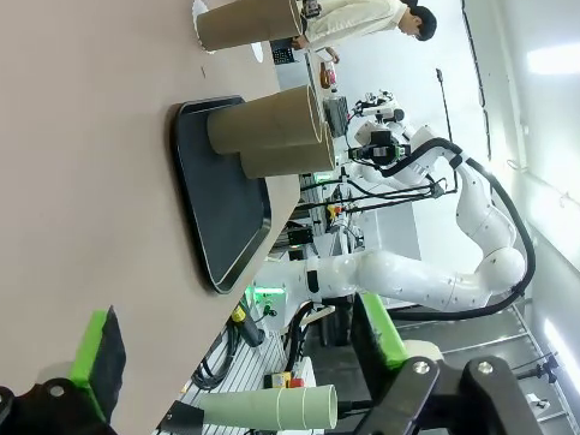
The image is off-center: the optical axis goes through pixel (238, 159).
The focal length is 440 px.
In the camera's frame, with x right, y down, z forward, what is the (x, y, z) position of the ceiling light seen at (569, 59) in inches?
[94.5, -28.5, 98.3]
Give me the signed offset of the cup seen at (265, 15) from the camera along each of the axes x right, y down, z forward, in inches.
[1.4, -8.5, 25.0]
